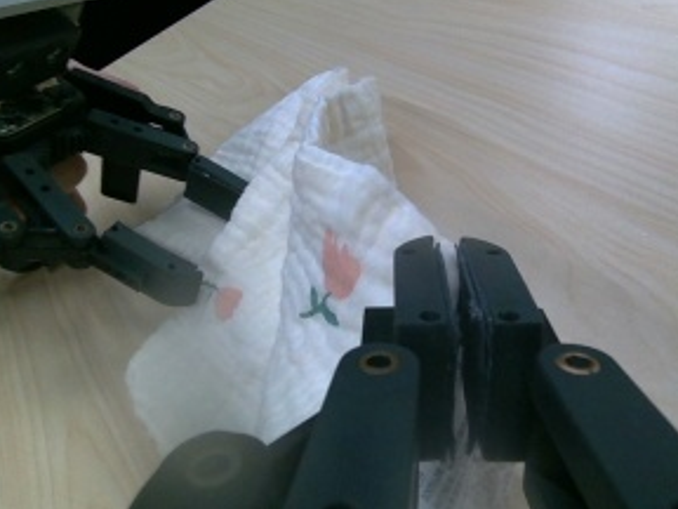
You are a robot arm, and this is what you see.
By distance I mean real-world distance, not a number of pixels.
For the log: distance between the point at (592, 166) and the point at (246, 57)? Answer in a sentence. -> They're about 30.0 centimetres apart.
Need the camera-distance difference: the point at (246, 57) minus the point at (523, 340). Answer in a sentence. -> It's 34.1 centimetres farther away.
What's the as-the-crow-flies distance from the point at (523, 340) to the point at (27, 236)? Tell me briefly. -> About 18.8 centimetres.
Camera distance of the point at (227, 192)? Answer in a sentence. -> The camera is 24.6 centimetres from the point at (227, 192).
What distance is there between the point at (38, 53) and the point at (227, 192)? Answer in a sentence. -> It's about 8.8 centimetres.
